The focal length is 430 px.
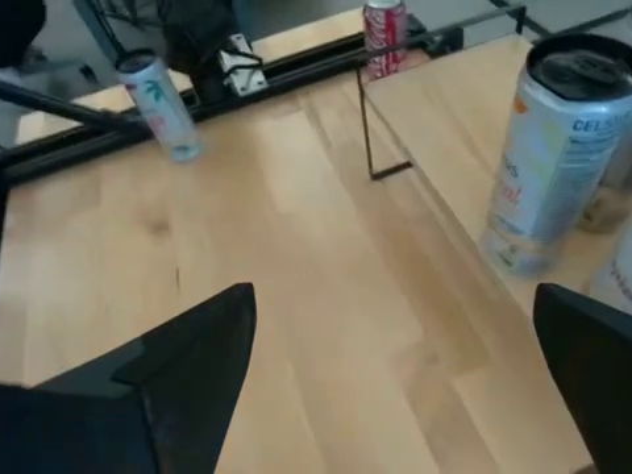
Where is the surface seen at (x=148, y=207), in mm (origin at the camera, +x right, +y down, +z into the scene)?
(-235, -42, 627)

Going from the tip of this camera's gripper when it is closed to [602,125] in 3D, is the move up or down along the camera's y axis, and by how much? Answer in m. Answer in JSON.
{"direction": "up", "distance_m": 0.071}

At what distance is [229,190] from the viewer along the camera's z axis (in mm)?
617

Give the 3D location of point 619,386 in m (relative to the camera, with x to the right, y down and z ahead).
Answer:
(0.056, 0.028, 0.073)

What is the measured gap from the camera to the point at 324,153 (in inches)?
24.67

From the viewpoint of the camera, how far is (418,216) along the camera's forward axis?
52.9 centimetres

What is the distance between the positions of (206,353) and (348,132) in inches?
23.51

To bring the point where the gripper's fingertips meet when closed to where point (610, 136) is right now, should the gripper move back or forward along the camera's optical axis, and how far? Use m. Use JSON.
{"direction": "forward", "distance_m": 0.086}

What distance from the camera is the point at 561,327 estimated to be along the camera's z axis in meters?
0.091

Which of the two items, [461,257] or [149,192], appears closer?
[461,257]

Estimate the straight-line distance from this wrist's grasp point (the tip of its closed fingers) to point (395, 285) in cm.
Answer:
38.0

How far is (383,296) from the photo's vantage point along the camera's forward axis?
47.3 centimetres

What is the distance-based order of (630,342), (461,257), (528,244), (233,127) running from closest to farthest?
(630,342) < (528,244) < (461,257) < (233,127)

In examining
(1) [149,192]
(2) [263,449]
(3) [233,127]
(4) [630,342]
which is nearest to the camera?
(4) [630,342]

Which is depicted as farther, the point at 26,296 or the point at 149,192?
the point at 149,192

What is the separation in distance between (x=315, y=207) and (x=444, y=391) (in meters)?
0.281

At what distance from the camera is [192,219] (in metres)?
0.597

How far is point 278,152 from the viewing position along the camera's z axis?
0.646 m

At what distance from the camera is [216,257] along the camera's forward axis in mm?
551

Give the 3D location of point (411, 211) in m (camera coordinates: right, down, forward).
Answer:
(0.121, -0.033, 0.535)

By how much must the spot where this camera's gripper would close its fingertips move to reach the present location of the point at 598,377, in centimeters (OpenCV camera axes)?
(3.5, 0.9, -2.9)

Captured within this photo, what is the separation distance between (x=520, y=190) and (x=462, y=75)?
0.257 meters

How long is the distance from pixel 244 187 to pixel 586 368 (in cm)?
56.3

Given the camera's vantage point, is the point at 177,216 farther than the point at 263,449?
Yes

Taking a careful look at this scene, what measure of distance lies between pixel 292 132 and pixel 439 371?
0.419 meters

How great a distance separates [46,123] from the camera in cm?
79.1

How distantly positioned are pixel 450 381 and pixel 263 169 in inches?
15.22
